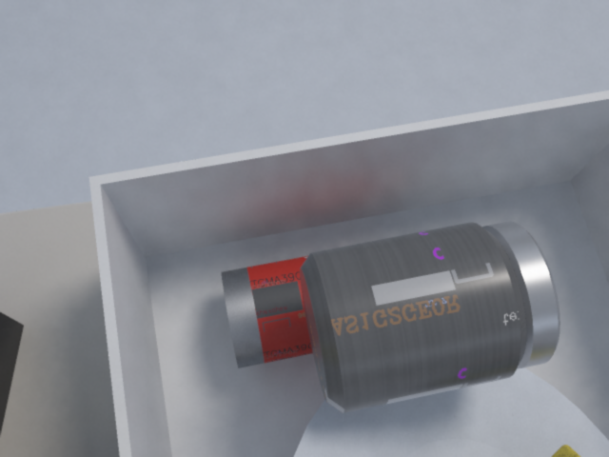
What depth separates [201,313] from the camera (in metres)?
0.411

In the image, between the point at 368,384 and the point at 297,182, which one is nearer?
the point at 368,384

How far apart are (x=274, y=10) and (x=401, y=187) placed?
1.324m

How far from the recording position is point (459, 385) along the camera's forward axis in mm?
287

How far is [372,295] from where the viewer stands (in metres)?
0.271

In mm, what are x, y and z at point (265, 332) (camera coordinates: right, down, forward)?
(-21, 56, 357)

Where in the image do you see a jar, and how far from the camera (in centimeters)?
(428, 312), 26.9 centimeters

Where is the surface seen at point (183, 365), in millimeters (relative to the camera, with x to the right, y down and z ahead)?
(-74, 83, 400)

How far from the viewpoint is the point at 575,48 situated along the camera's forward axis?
161.5cm

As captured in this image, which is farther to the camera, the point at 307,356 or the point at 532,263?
the point at 307,356

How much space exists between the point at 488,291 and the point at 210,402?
195 mm

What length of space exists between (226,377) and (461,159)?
0.189 metres

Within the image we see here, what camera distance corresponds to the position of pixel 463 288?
0.272 meters

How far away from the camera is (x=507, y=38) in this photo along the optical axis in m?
1.616

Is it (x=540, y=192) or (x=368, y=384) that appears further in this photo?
(x=540, y=192)

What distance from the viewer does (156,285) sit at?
0.416 m

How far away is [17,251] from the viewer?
0.422 m

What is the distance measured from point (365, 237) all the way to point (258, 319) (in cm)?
11.0
